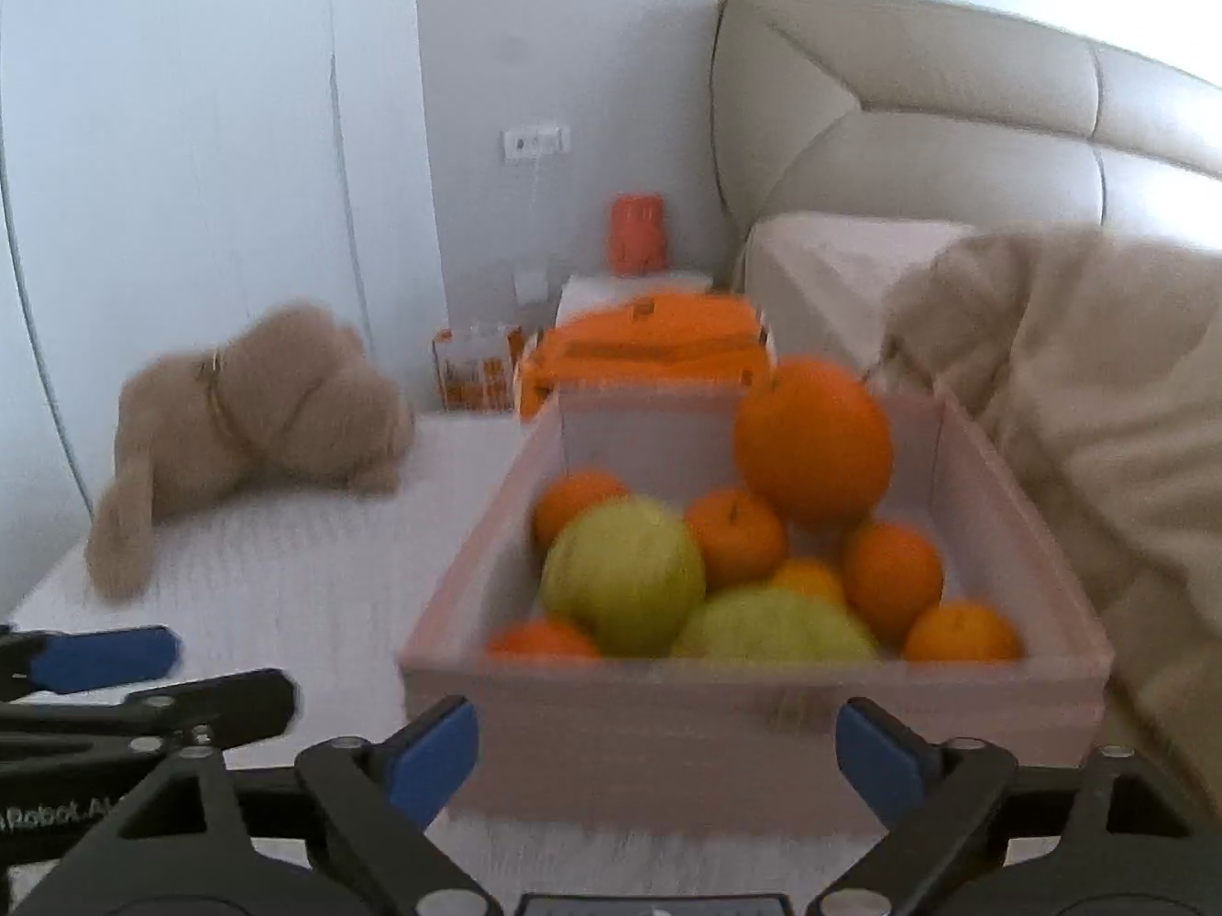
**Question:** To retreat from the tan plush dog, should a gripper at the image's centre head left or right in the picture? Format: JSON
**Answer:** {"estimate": "right"}

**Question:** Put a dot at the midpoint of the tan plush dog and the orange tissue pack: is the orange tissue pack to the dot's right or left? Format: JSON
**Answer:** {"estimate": "right"}

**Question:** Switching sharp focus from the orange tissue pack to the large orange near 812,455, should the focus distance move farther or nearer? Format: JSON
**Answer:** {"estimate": "nearer"}

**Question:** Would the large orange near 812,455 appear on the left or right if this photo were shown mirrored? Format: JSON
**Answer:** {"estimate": "left"}

